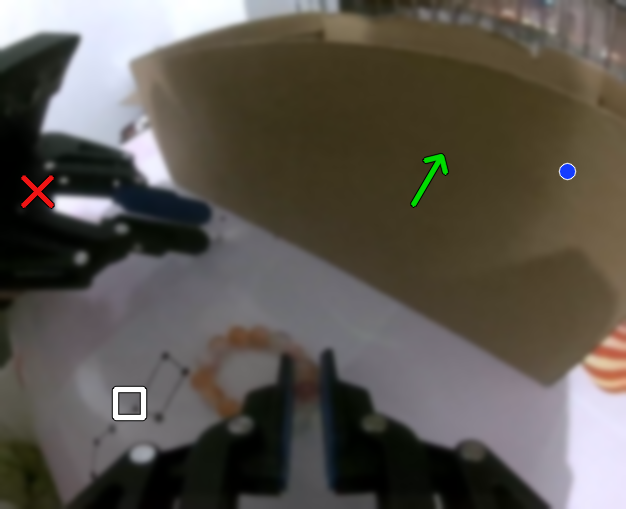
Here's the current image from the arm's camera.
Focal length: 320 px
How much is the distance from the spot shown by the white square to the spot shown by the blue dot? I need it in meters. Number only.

0.200

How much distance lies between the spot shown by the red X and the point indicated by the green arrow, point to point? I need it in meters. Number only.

0.181

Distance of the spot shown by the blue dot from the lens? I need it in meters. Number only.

0.070

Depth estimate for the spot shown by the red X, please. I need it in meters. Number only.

0.115

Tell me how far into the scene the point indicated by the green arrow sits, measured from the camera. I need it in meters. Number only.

0.098

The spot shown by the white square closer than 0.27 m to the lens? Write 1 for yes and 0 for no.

1

